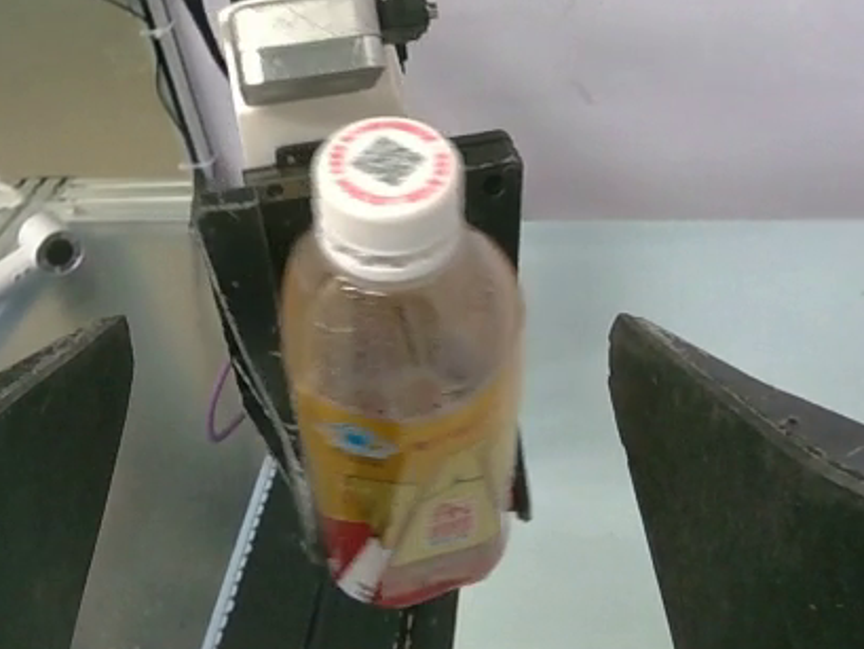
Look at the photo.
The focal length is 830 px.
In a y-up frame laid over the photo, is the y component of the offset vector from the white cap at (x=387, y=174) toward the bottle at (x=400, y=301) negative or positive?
negative
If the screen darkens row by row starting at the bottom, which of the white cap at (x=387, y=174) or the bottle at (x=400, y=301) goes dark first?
the bottle
